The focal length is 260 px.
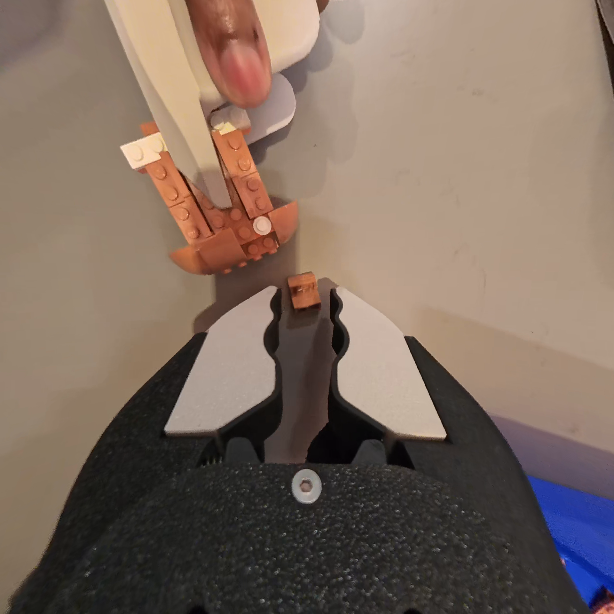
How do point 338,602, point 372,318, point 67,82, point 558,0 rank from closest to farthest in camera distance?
point 338,602 → point 372,318 → point 67,82 → point 558,0

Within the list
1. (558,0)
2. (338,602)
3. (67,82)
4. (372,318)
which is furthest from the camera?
(558,0)

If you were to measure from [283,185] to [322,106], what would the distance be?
2.06 inches

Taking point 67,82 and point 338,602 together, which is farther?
point 67,82

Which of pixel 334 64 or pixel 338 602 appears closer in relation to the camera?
pixel 338 602

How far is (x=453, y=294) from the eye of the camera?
0.164 m

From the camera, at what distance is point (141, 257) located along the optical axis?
0.486 feet

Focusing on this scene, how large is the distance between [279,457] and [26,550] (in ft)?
0.500

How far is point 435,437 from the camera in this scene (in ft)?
0.206

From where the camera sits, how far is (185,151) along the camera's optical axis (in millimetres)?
88

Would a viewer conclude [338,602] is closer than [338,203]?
Yes

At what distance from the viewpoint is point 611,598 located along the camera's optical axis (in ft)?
0.569

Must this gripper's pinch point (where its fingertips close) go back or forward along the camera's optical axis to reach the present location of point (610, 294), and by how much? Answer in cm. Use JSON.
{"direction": "forward", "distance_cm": 2.8}

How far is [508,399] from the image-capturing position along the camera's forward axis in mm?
170

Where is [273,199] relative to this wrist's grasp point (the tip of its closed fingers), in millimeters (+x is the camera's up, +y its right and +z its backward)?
(55, -20, -9)

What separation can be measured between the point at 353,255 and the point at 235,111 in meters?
0.092

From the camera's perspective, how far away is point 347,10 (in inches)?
6.00

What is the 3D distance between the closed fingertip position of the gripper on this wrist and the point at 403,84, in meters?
0.140

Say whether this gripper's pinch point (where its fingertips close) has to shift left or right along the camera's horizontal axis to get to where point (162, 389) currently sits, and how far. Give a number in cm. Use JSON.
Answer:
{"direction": "left", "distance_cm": 4.0}

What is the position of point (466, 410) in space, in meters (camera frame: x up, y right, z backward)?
(-0.028, 0.043, -0.069)

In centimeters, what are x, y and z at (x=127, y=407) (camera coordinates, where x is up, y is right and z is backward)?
(-2.6, -4.7, -6.7)

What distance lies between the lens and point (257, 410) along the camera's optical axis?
68mm

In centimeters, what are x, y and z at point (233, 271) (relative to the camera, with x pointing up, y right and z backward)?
(2.1, -4.4, -15.3)

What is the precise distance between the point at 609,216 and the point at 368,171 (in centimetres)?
16.4

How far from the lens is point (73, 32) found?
0.140 m

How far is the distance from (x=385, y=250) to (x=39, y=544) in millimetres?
267

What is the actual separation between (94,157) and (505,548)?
0.220 metres
